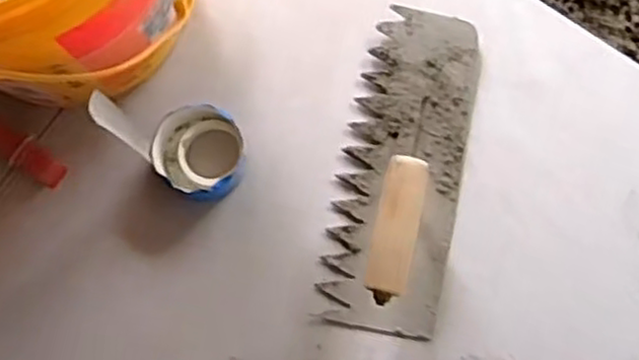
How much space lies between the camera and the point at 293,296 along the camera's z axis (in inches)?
24.43

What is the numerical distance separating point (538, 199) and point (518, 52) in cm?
13.4

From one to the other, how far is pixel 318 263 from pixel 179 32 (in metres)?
0.240

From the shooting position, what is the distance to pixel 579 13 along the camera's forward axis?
66.5 centimetres

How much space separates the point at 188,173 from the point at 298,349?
0.173 m

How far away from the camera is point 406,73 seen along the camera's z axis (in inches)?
25.27

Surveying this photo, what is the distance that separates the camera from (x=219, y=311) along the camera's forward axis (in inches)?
24.33

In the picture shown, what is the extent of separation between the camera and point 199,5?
661mm

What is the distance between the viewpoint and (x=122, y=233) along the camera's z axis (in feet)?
2.048

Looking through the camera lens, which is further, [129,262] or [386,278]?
[129,262]

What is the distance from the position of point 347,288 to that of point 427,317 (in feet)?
0.235

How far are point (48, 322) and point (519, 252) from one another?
1.319ft

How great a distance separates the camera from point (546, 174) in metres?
0.636

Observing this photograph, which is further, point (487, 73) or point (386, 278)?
point (487, 73)

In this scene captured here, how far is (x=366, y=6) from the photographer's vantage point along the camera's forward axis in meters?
0.657

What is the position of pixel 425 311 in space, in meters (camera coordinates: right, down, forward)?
(0.089, 0.111, 0.619)

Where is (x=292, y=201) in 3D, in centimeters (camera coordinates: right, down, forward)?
(-2.3, 1.8, 63.0)

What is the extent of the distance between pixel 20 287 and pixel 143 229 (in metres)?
0.112

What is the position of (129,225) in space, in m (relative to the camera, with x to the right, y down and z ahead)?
(-0.161, 0.038, 0.625)

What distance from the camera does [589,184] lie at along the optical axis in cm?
63.6

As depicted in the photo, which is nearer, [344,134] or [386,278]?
[386,278]
